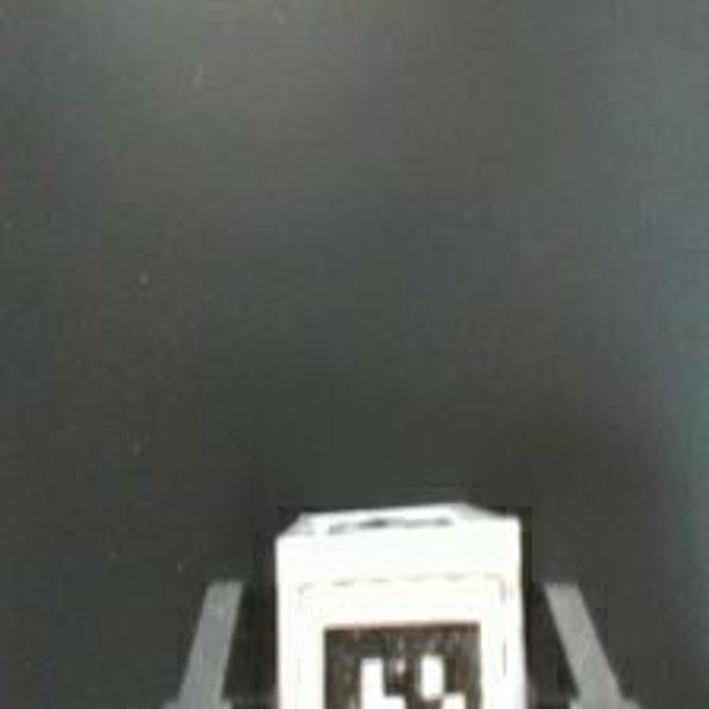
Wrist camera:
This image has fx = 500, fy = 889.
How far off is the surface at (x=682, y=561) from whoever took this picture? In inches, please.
3 inches
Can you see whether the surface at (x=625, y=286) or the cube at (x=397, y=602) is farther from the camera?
The surface at (x=625, y=286)
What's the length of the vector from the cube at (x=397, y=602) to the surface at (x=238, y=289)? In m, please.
0.05 meters
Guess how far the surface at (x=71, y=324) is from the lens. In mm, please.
101 millimeters
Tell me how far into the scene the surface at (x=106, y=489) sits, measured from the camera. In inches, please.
4 inches
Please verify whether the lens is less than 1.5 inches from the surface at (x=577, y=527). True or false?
False
